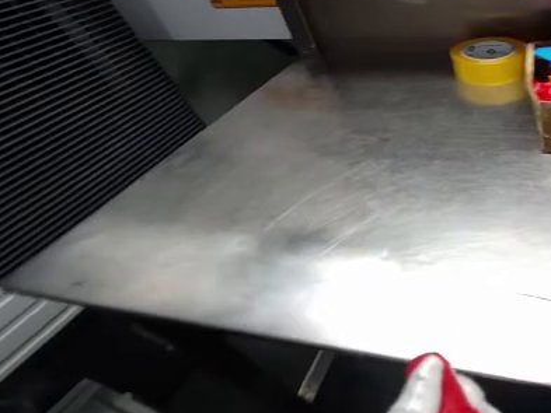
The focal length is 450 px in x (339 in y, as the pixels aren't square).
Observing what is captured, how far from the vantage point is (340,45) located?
0.697 metres

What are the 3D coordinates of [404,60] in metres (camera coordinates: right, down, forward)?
(0.190, -0.306, 0.677)

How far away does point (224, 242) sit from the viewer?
480 millimetres

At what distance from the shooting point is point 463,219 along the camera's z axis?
0.388 meters

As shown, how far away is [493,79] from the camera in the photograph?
535 millimetres

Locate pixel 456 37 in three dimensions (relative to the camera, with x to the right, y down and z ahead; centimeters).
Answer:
(25.8, -33.4, 60.2)

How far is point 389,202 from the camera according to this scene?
0.439 metres

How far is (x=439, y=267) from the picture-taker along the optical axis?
36.8 centimetres

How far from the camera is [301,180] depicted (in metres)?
0.510

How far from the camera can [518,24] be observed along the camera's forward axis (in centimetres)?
52.7

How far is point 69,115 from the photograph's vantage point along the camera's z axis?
794 mm

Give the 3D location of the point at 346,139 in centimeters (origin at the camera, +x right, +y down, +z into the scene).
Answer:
(7.6, -10.0, 53.9)
